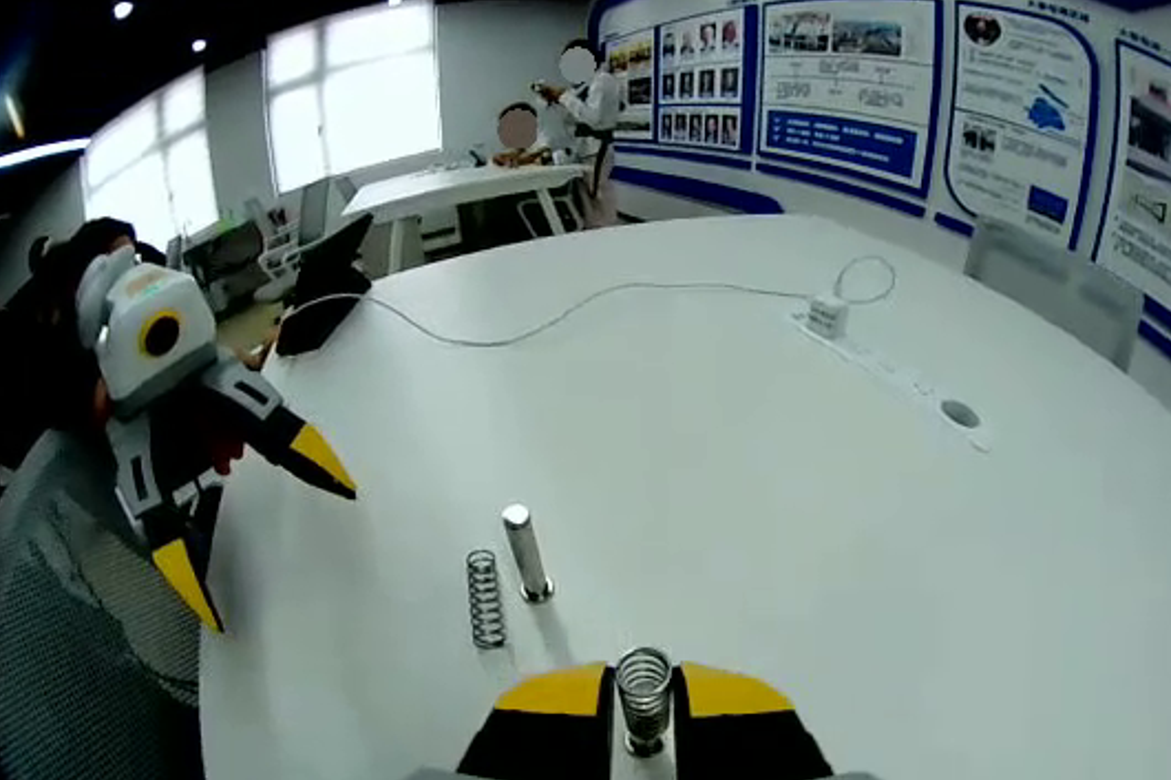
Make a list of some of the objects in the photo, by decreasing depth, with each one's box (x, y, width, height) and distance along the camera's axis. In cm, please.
- gray mesh chair: [517, 194, 66, 45], 211.5 cm
- white table: [342, 164, 244, 110], 159.8 cm
- white power adapter: [806, 294, 42, 46], 43.1 cm
- silver metal pin: [502, 504, 53, 99], 21.4 cm

